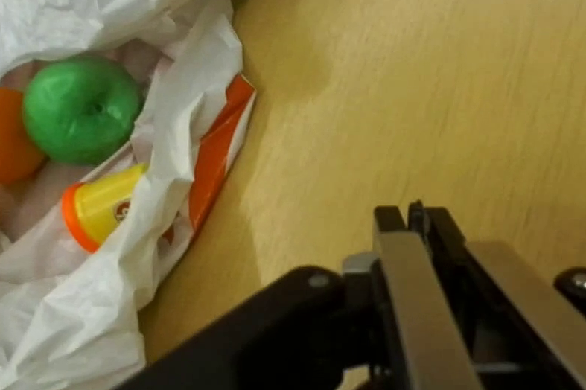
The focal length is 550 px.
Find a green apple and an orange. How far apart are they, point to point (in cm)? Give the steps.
Green apple: at (83, 112), depth ≈ 37.1 cm
Orange: at (0, 138), depth ≈ 41.8 cm
Difference in the image plane ≈ 8.5 cm
Depth difference = 41.8 − 37.1 = 4.7 cm
Distance = √(difference in the image plane² + depth difference²) = √(8.5² + 4.7²) = 9.7 cm
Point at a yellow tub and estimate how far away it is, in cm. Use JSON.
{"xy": [112, 202], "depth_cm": 34.9}
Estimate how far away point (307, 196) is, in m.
0.330
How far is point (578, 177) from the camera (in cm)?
26.1
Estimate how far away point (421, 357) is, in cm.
8.7
